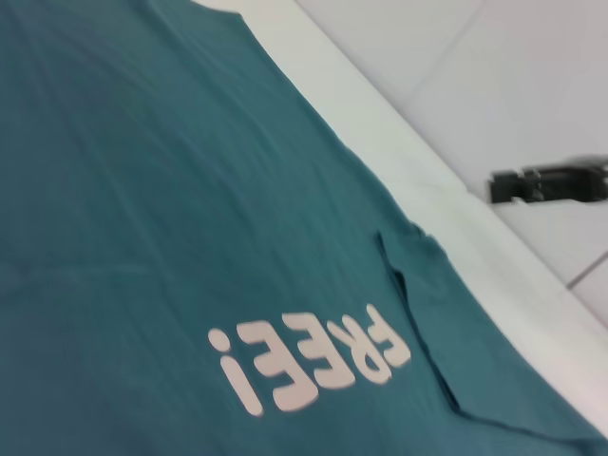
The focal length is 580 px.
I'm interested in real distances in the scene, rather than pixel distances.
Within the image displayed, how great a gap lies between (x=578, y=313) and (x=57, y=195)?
676 millimetres

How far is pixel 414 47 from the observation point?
0.975 meters

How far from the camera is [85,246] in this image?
11.78 inches

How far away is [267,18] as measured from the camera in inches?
35.57

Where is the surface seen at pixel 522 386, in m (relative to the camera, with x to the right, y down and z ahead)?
(0.185, 0.127, 0.480)

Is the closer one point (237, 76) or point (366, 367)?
point (366, 367)

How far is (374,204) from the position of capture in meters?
0.588

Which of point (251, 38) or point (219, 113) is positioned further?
point (251, 38)

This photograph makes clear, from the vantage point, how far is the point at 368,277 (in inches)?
18.29

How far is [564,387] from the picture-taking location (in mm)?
554

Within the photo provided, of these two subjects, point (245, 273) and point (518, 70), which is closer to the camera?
point (245, 273)

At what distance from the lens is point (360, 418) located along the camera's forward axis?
1.088ft

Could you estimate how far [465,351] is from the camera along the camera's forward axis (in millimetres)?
469

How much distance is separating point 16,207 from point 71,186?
4.2cm

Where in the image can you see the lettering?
(329, 373)

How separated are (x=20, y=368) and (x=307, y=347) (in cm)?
16.7

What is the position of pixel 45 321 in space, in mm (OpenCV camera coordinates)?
(-108, 39, 251)

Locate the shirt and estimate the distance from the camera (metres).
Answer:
(142, 190), 0.366 metres

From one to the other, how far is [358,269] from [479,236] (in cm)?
34.0
